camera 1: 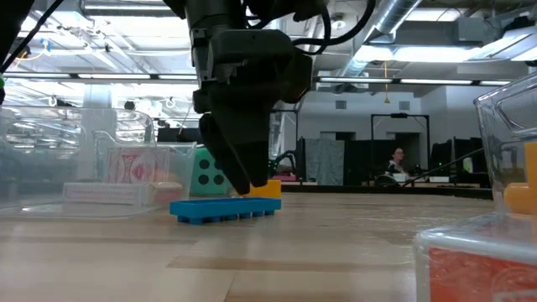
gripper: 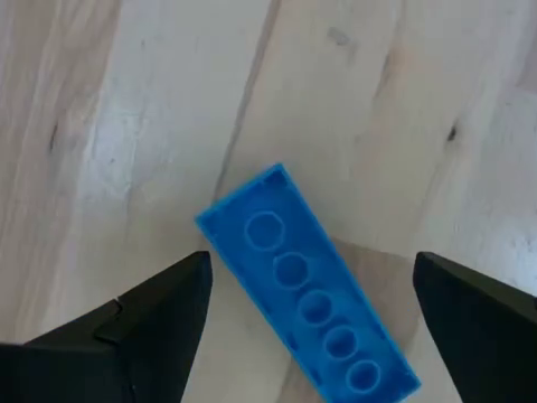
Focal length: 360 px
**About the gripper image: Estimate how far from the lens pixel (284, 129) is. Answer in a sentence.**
The scene depth at pixel (284, 129) is 12.5 centimetres.

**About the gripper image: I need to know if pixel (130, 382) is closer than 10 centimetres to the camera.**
yep

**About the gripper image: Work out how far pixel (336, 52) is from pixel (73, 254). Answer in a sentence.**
Measured point to point, pixel (336, 52) and pixel (73, 254) are 11.1 centimetres apart.

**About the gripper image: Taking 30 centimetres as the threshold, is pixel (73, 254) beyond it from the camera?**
nope

